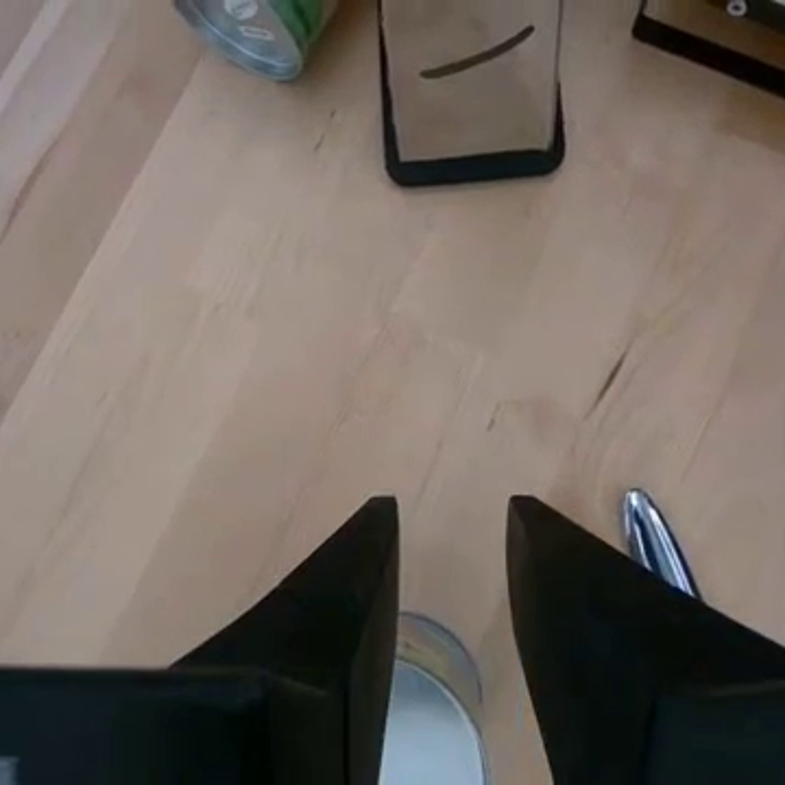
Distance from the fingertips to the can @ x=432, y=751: one hundred forty-three millimetres.
